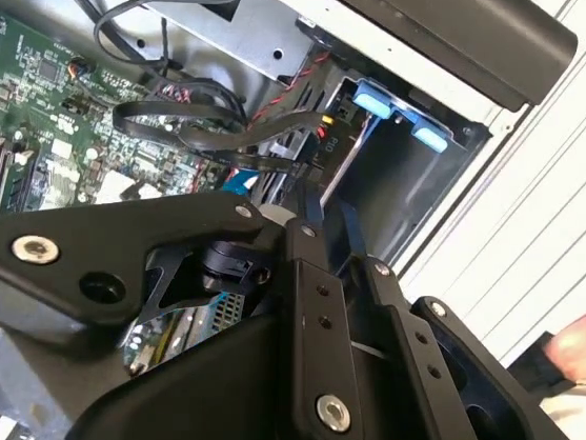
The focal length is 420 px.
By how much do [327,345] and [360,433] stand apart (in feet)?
0.058

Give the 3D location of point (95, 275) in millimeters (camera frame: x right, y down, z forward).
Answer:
(-34, 9, 72)

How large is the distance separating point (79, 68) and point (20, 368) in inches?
11.25

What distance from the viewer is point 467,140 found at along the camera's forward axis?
188 mm

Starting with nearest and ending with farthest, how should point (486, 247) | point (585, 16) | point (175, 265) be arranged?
1. point (175, 265)
2. point (585, 16)
3. point (486, 247)

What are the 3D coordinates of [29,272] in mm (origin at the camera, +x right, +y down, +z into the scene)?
(-41, 8, 66)

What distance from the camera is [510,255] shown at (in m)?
0.392

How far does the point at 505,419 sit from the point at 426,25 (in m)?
0.135

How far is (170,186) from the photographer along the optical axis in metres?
0.345

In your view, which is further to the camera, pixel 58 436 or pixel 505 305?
pixel 505 305

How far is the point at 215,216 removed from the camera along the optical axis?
10.4cm

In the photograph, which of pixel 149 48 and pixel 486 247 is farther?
pixel 486 247

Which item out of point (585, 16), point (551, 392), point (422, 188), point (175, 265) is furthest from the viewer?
point (551, 392)

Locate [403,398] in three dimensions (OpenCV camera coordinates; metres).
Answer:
(0.021, 0.034, 0.079)

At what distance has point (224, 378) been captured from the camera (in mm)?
71

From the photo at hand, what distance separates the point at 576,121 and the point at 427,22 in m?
0.253

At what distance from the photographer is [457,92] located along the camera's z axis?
16.7 cm

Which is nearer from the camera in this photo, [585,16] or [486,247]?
[585,16]

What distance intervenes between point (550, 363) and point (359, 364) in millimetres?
486

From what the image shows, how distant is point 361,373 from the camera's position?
0.086m

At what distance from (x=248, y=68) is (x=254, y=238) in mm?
239

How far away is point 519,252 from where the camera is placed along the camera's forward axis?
390mm

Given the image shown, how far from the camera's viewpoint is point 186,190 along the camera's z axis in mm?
347
